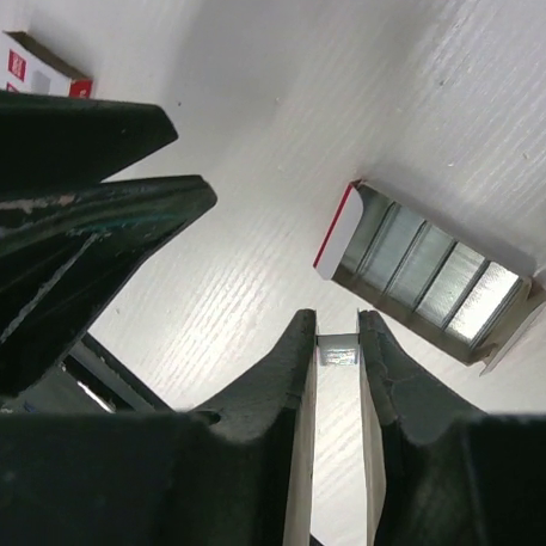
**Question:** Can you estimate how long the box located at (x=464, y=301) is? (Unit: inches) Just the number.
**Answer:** 3.0

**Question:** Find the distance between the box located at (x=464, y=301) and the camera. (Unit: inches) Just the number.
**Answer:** 7.3

